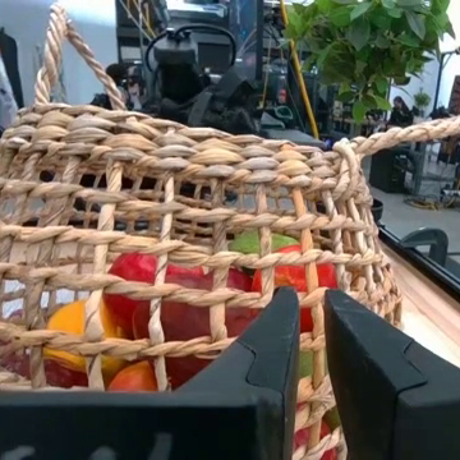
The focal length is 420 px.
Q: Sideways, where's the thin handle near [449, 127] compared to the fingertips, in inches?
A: right: 4.3 in
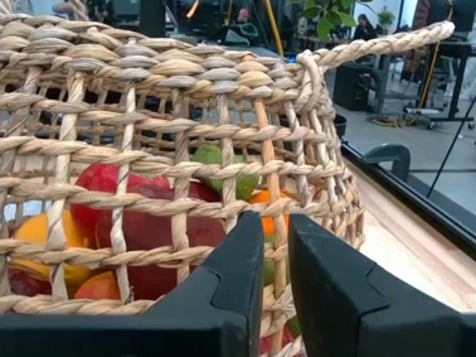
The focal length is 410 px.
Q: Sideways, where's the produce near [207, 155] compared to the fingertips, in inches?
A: left: 1.1 in
